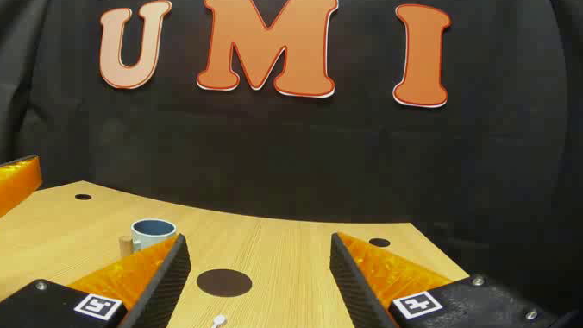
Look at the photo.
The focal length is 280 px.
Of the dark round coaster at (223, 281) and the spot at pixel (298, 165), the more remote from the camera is the spot at pixel (298, 165).
